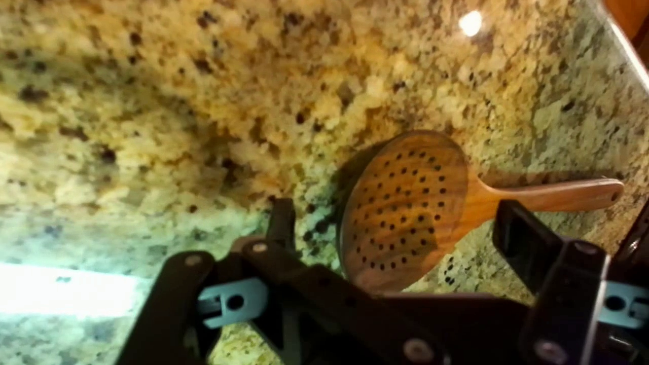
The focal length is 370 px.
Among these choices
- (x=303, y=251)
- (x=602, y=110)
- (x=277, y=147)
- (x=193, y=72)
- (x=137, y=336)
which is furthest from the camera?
(x=602, y=110)

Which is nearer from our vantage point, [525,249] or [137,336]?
[137,336]

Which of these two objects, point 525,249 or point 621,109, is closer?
point 525,249

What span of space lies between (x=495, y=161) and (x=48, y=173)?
21.3cm

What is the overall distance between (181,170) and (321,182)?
59 millimetres

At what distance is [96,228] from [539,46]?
227mm

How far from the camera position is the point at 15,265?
0.12 meters

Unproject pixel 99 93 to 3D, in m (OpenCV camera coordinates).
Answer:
(-0.069, -0.027, 0.113)

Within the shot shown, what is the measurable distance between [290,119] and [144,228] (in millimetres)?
67

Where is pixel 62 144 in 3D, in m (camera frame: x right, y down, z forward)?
(-0.080, -0.012, 0.113)

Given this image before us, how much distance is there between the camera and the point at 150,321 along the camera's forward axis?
0.271ft

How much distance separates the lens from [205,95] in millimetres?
128

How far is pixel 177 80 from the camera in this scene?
0.401 ft

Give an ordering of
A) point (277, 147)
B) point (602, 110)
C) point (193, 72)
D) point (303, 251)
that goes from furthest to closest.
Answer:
point (602, 110) → point (303, 251) → point (277, 147) → point (193, 72)

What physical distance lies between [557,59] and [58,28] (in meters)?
0.24

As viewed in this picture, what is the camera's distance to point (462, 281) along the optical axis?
0.24m

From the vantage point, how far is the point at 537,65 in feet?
0.68

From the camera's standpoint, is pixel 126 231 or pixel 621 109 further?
pixel 621 109

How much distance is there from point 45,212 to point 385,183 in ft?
0.42

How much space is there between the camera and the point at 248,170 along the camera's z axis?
145mm

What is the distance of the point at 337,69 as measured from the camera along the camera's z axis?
0.489 ft

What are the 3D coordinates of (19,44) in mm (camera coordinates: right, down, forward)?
(-83, -38, 100)

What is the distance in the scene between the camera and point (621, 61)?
0.812 feet
